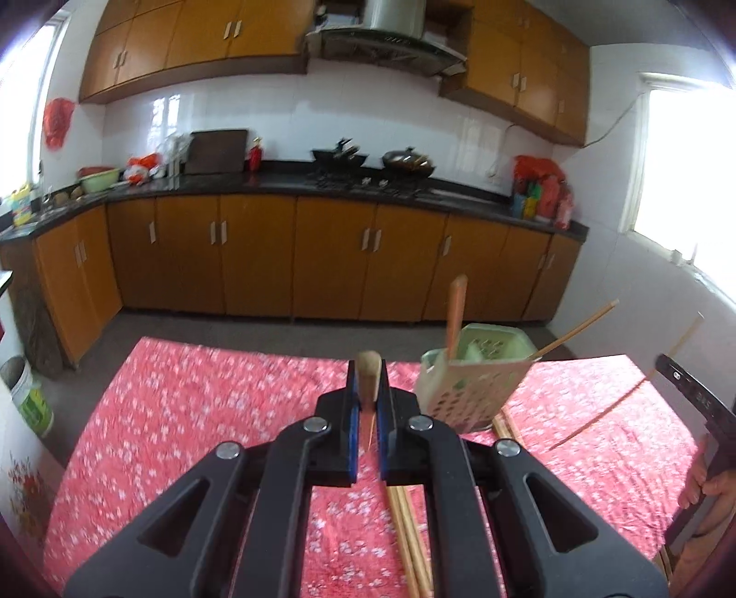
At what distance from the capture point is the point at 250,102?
1360 millimetres

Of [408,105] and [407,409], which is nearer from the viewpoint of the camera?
[407,409]

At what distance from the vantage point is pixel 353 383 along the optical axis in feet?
0.329

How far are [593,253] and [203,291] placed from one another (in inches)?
98.55

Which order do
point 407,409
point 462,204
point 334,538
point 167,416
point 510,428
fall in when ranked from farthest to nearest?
point 462,204 > point 510,428 > point 167,416 > point 334,538 > point 407,409

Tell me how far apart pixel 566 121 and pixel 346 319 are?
2.074 meters

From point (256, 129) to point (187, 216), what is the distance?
2.530 ft

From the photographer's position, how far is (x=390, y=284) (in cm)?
152.6

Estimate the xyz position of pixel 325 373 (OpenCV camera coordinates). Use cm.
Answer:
(-6.3, 11.1, 41.9)

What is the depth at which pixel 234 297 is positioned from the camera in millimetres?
1407

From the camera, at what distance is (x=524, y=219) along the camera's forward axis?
1.549 m

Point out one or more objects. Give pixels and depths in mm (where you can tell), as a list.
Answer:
- pale green perforated utensil holder (474,382): 289 mm
- white bucket (27,400)
- red floral tablecloth (183,414): 295 mm
- wooden chopstick (369,373): 94 mm

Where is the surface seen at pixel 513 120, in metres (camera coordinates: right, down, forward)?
(1.065, -1.314, 1.549)

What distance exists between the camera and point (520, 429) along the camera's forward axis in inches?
14.12

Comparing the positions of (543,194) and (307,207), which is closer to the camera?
(307,207)

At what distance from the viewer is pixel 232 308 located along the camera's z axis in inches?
56.64

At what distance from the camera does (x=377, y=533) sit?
21.7cm

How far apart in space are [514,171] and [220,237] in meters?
2.030
